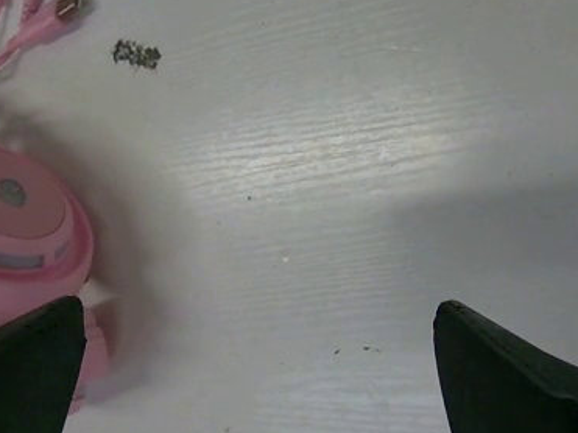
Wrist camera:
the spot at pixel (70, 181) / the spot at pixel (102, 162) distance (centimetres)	2.5
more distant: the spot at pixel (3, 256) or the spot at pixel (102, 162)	spot at pixel (102, 162)
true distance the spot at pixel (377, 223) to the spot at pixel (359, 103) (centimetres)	5.1
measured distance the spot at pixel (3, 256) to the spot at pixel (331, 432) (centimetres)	16.8
